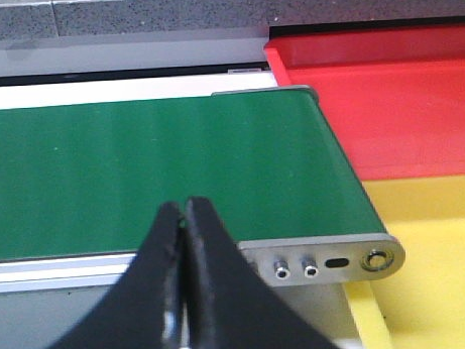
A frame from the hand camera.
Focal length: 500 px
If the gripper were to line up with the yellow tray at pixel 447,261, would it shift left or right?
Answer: Right.
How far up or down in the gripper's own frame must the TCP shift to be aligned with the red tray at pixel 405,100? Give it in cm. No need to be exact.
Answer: Down: 9 centimetres.
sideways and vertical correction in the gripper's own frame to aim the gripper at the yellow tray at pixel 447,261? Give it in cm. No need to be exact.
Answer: Right: 16 centimetres and down: 13 centimetres.
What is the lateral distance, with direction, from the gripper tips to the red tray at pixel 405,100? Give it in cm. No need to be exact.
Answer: Right: 21 centimetres.
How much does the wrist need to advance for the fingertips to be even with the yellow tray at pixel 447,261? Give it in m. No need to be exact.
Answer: About 0.16 metres.
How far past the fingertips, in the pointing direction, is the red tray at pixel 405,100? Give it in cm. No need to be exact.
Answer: About 35 centimetres.
